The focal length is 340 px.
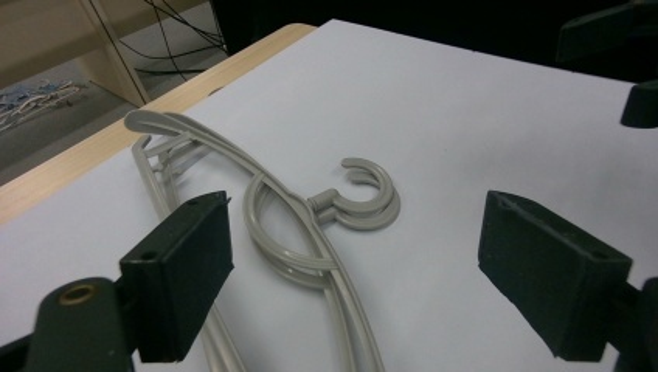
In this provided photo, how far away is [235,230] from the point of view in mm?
293

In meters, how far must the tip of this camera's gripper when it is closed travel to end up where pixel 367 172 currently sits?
0.215

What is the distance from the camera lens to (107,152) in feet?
1.335

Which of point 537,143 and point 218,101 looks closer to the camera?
point 537,143

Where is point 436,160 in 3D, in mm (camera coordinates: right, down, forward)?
(108, -26, 338)

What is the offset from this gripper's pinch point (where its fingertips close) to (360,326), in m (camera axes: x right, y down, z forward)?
(0.011, 0.084, 0.106)

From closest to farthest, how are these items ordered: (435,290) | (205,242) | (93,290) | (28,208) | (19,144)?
(93,290) < (205,242) < (435,290) < (28,208) < (19,144)

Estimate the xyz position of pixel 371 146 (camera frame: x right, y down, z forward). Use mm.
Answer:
(45, -42, 358)

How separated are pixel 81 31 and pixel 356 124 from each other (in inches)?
59.30

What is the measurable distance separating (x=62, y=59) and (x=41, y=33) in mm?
111

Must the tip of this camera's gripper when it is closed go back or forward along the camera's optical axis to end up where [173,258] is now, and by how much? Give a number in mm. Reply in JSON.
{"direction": "back", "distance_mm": 45}

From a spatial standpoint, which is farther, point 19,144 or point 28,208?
point 19,144

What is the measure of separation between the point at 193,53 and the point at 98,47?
61.2cm

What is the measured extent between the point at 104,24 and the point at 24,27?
0.887 feet

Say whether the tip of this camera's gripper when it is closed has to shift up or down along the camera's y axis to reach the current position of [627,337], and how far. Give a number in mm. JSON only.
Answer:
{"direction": "down", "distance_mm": 20}

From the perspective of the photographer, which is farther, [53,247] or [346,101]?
[346,101]

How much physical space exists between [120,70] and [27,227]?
1.496 m

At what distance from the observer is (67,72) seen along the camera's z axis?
6.113 feet

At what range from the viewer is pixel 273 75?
0.474m

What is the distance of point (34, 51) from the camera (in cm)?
123.4

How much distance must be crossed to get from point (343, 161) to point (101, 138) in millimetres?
325

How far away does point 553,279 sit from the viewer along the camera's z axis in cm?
7.3

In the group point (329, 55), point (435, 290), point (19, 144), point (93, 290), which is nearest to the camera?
point (93, 290)

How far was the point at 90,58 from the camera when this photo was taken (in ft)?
5.320

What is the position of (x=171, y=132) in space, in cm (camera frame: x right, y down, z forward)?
(-17.5, -6.0, 37.2)

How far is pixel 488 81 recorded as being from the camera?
1.406 ft

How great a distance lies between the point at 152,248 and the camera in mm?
69
